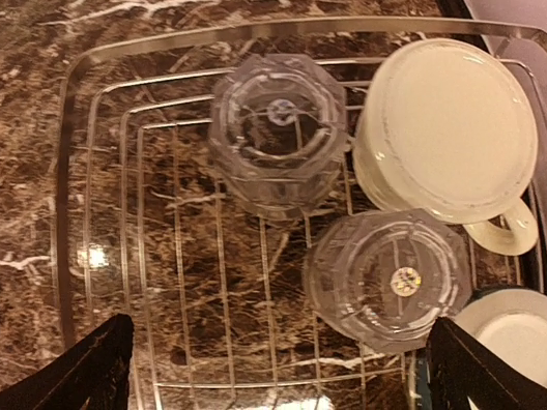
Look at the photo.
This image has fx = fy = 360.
TCP to the cream mug along tool axis - 8.5 cm.
TCP to the dish rack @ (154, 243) along tool axis - 14.5 cm.
the cream mug horizontal offset from tool tip - Right 8.0 cm.
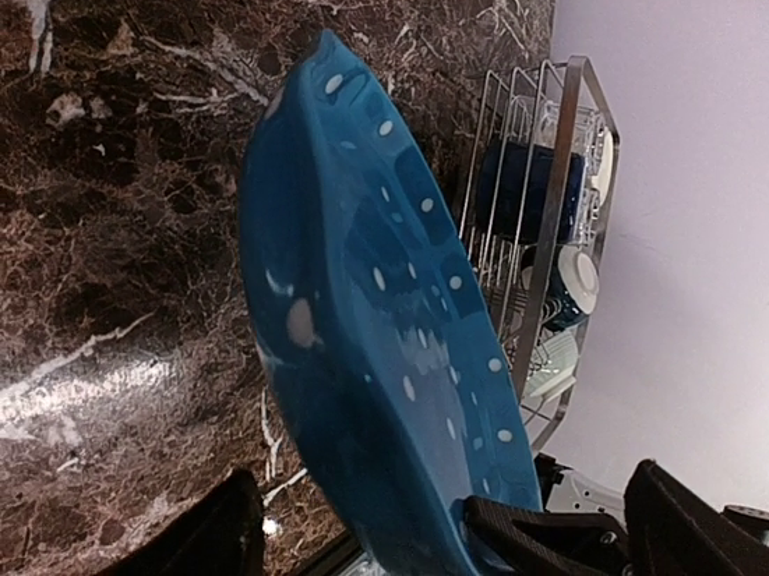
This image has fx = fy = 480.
TCP to the dish rack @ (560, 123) along tool axis - 30.1 cm.
the dish rack horizontal offset from tool tip - Right 9.3 cm.
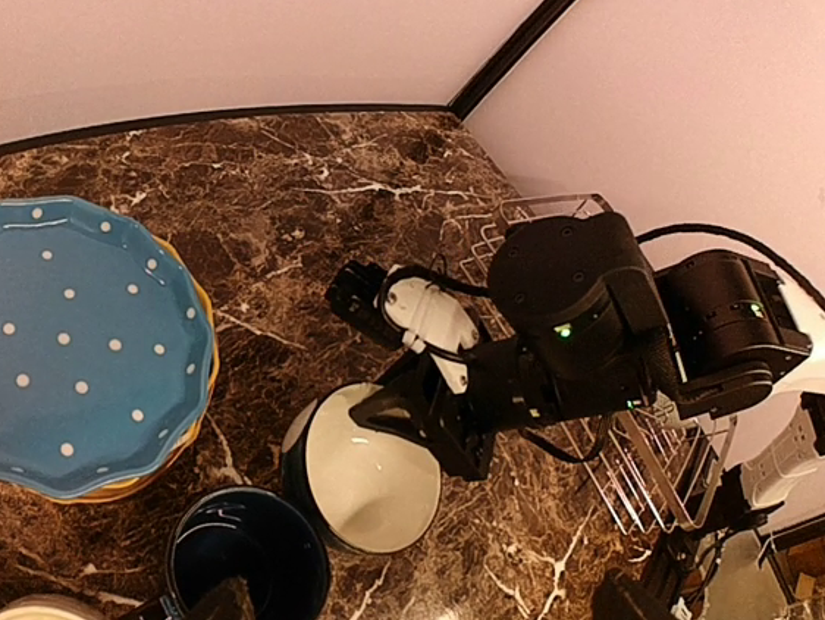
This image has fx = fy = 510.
TCP to the blue dotted plate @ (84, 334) along tool axis - 17.0 cm.
the blue dotted plate horizontal offset from tool tip - Left 19.8 cm.
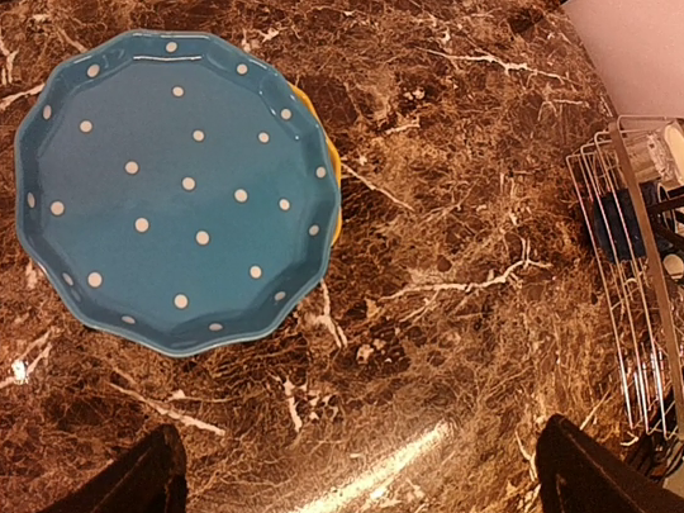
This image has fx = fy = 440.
TCP to the blue dotted plate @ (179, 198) along tool axis - 15.5 cm.
the blue dotted plate horizontal offset from tool tip - Left 10.2 cm.
